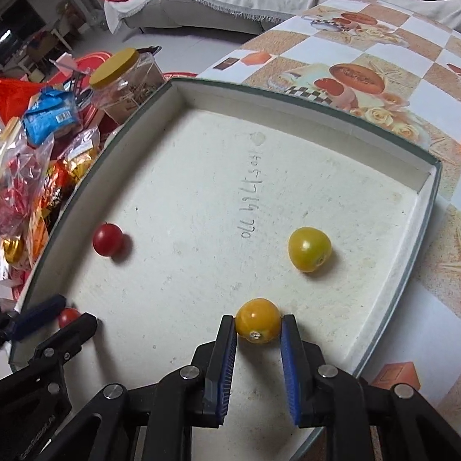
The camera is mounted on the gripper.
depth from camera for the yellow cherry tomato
114 mm.
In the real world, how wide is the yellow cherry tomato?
22 mm.
